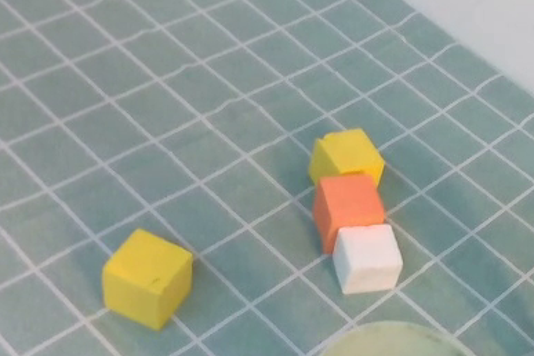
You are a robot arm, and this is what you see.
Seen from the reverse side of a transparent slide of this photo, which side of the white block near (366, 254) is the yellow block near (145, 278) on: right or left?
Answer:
right
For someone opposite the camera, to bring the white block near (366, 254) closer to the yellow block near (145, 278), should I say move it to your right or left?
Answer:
right
